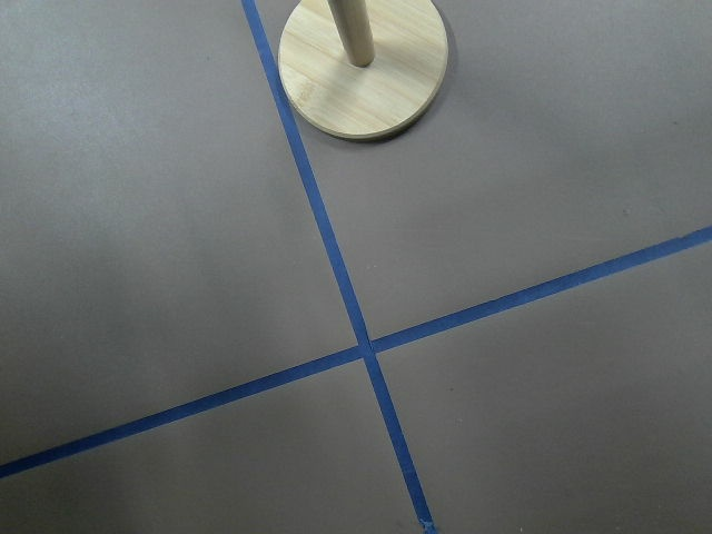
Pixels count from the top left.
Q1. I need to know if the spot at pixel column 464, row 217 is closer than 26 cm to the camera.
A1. no

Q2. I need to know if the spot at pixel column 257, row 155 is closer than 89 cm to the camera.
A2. yes

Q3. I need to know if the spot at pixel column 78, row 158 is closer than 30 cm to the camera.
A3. no

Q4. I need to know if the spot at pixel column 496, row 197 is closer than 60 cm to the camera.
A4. yes

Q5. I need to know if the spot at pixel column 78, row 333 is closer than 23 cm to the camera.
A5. no

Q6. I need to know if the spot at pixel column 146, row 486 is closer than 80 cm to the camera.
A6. yes

